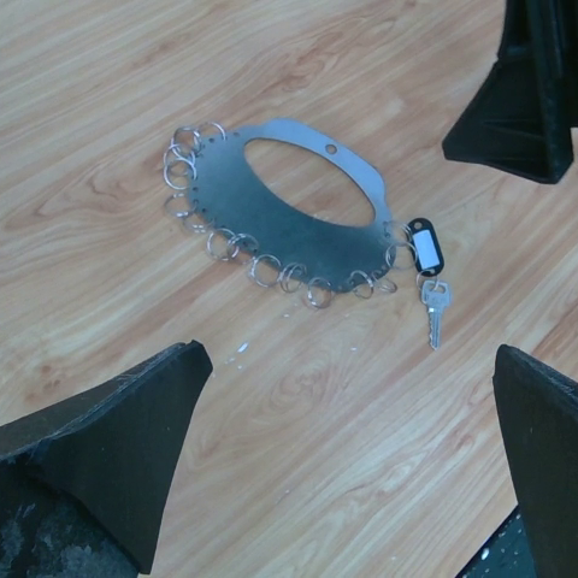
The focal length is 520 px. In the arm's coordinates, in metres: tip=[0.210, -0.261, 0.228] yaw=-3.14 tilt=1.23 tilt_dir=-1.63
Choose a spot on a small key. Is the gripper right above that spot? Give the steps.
Small key: pixel (435, 292)
Spot straight below the gripper: (286, 422)
Gap right in the image ≈ 0.109 m
Gap up in the image ≈ 0.100 m
Image right, in the arm's axes = (cos(yaw), sin(yaw)) = (cos(-3.14), sin(-3.14)) = (-1.000, -0.002)
Image up, in the arm's axes = (-sin(yaw), cos(yaw)) = (0.002, -1.000)
Move = gap right · image right + gap up · image up = 0.109 · (-1.000, -0.002) + 0.100 · (0.002, -1.000) = (-0.109, -0.100) m
Target = tip + move = (0.210, -0.261) + (-0.109, -0.100) = (0.101, -0.361) m
Distance to move = √((-0.109)² + (-0.100)²) = 0.148 m
Lined up (within 0.02 m)? 0.148 ≥ 0.02, so no
